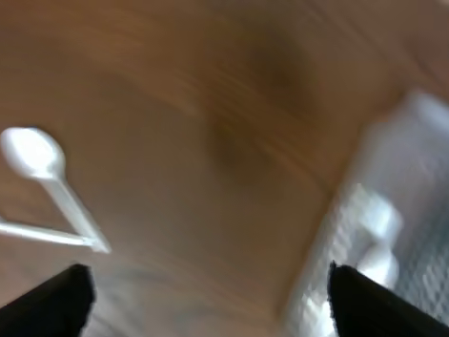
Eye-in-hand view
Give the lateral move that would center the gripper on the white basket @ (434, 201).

Right: 30.9 centimeters

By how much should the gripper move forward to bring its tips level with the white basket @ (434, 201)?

About 29.0 centimeters

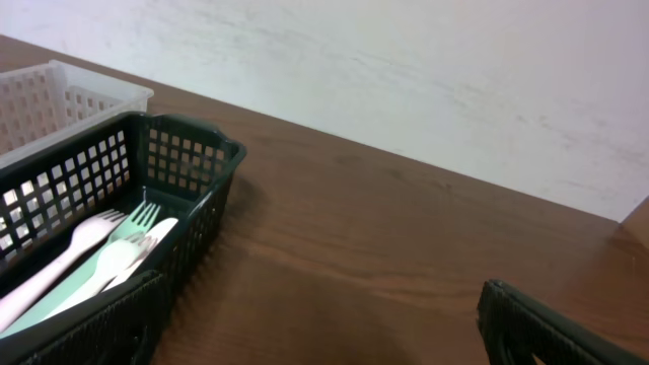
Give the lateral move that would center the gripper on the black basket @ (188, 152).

Left: 13.8 centimeters

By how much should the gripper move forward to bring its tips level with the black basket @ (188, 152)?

About 24.4 centimeters

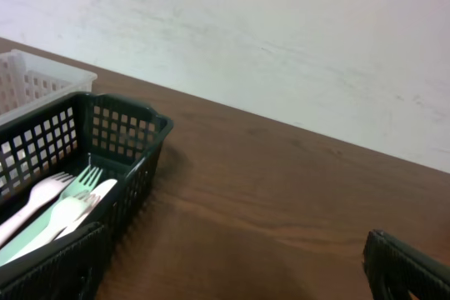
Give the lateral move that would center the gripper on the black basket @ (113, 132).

Left: 15.6 centimeters

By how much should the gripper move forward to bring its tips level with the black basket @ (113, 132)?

About 24.7 centimeters

